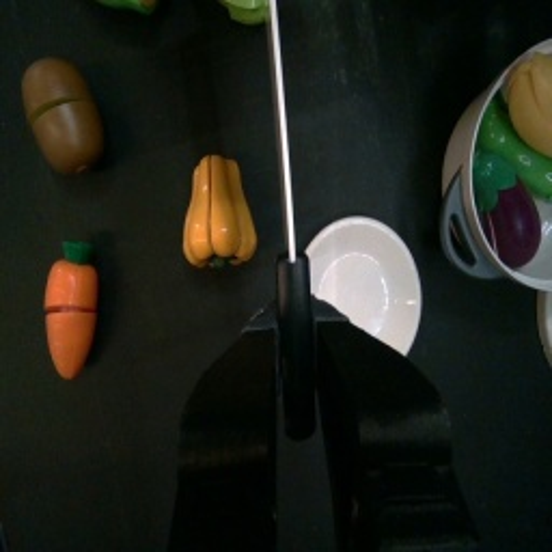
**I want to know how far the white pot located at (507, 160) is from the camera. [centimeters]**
approximately 26.0 cm

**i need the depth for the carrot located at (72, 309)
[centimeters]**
approximately 25.8 cm

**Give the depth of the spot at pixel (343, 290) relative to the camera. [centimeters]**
approximately 28.2 cm

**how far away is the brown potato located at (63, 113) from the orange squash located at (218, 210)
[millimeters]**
approximately 125 mm

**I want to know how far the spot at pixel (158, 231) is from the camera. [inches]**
approximately 11.2 in

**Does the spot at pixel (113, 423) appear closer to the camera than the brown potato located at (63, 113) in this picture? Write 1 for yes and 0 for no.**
0

